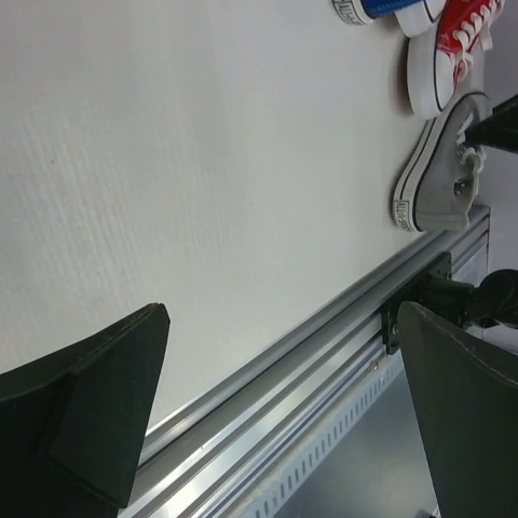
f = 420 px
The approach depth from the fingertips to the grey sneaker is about 27.8 centimeters.
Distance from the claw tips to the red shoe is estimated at 38.7 centimeters.
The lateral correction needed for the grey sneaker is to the right.
